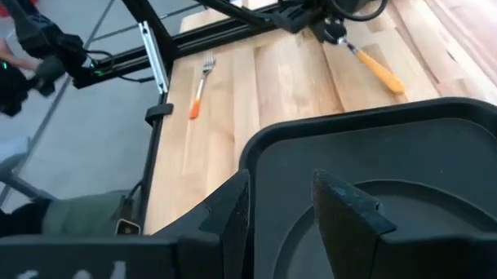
How much does the wrist need to advance for the fingertips to be even with the orange handle near column 387, row 76? No need to be exact. Spell it out.
=> thirty-three centimetres
Tell me how far the end effector's fingertips are from the tray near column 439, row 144. No need to be exact. Spell it out.
=> thirty-two centimetres
Should the TCP slide left or right to align with the orange handle near column 387, row 76?
=> right
